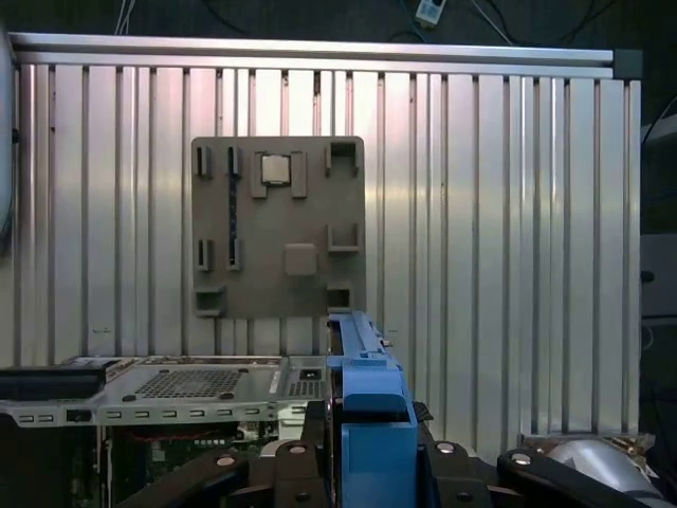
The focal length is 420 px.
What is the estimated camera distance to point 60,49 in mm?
503

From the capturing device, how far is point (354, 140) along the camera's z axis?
508 mm

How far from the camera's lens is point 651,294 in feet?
3.23

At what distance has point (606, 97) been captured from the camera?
1.748 ft

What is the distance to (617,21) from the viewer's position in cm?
140.8

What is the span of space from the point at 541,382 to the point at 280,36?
127.3 centimetres

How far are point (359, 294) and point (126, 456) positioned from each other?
31.1cm

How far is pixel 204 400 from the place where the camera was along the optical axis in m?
0.35

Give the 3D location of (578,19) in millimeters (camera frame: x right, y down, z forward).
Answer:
(815, -813, 1400)

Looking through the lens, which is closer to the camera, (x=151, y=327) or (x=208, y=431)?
(x=208, y=431)

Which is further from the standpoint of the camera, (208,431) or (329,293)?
(329,293)

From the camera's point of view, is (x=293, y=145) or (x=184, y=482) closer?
(x=184, y=482)

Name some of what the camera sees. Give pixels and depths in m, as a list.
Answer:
- disk (368,402): 0.122 m
- small square chip (277,167): 0.496 m

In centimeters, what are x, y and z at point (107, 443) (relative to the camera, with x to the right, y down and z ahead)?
(-23.6, 18.9, 42.6)

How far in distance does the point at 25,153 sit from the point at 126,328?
24.2 centimetres

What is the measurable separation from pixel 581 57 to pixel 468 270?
309 millimetres

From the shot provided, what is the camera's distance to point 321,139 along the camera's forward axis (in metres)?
0.51

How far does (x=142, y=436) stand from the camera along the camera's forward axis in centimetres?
34.6
